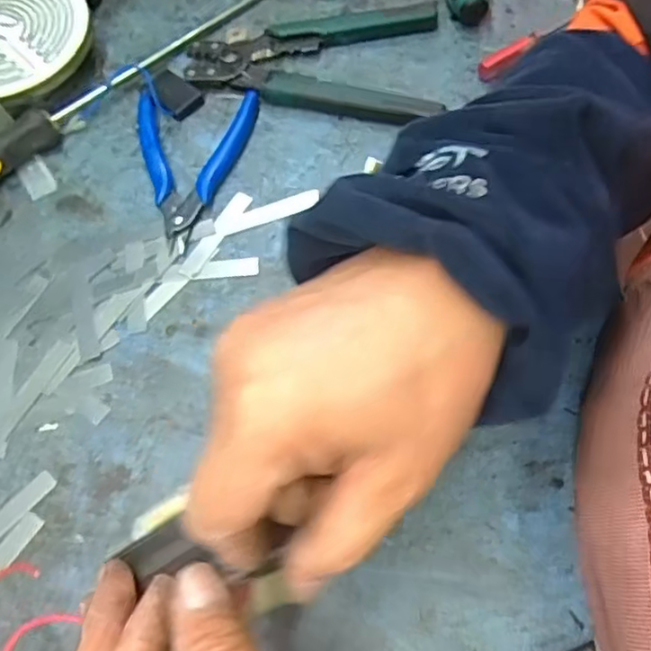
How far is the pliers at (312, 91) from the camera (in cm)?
45.3
